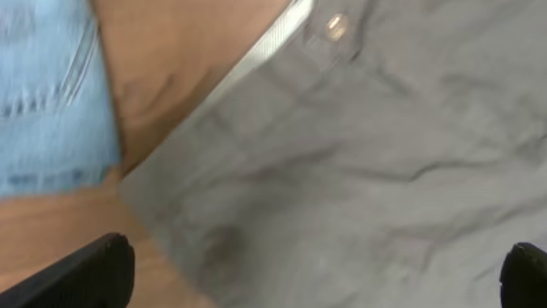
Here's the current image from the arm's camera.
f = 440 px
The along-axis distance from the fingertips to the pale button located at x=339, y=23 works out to 26.9 cm.
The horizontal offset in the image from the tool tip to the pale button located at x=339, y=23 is 1.5 cm right.
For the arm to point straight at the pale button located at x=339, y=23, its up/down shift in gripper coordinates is 2.6 cm down.
